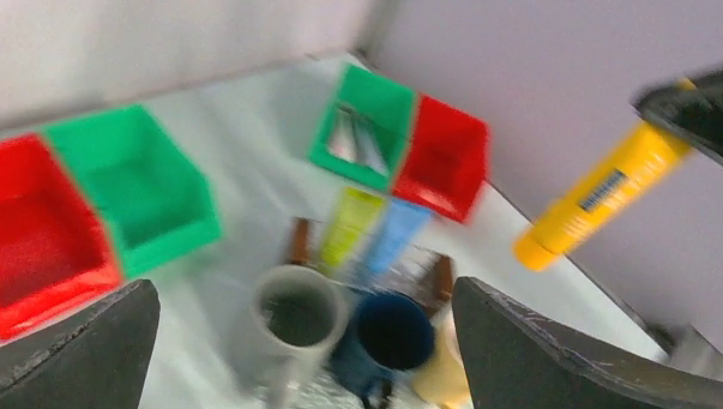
| depth at point (574, 354) | 9 cm |
| point (332, 17) range from camera | 90 cm |
| depth reading for point (162, 107) | 72 cm |
| sensor-to-point (230, 268) distance | 59 cm |
| sensor-to-point (198, 257) distance | 58 cm |
